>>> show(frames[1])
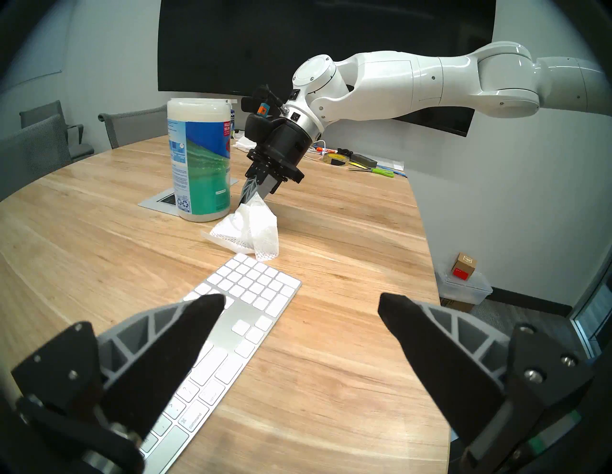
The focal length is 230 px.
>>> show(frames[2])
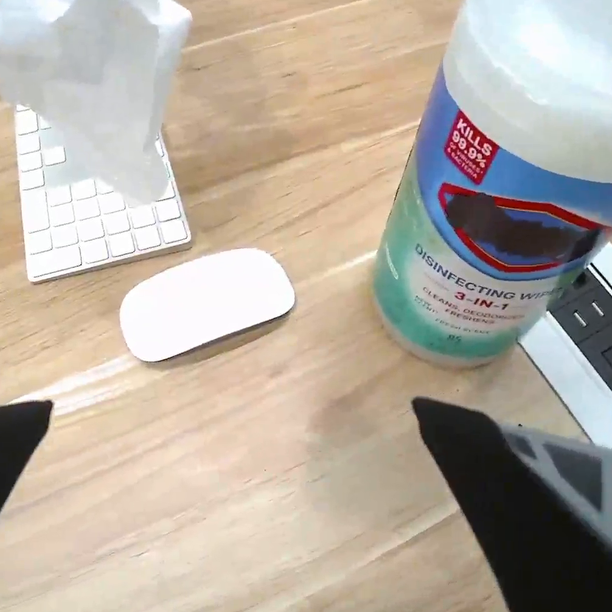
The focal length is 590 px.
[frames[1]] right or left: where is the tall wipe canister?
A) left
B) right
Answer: A)
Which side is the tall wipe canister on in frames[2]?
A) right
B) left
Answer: A)
